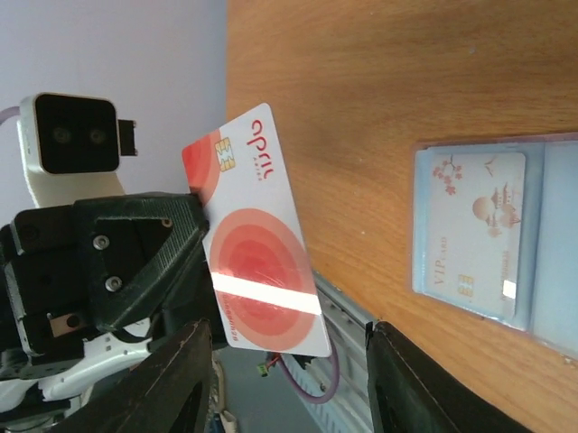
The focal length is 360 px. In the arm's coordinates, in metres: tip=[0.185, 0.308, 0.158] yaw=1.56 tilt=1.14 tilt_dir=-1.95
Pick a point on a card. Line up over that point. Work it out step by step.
Card: pixel (257, 257)
Going straight down, the gripper lands at: (563, 276)
Error right in the image: about -0.035 m
Error up in the image: about 0.015 m
Image right, in the arm's axes = (cos(yaw), sin(yaw)) = (cos(1.56), sin(1.56)) = (0.011, 1.000)
Image up, in the arm's axes = (-sin(yaw), cos(yaw)) = (-1.000, 0.011)
Move = error right * image right + error up * image up = -0.035 * (0.011, 1.000) + 0.015 * (-1.000, 0.011) = (-0.015, -0.035) m
Goal = tip + move = (0.185, 0.308) + (-0.015, -0.035) = (0.170, 0.273) m
Distance to move = sqrt((-0.015)^2 + (-0.035)^2) = 0.038 m
Lined up before moving (within 0.02 m)? 0.038 >= 0.02, so no
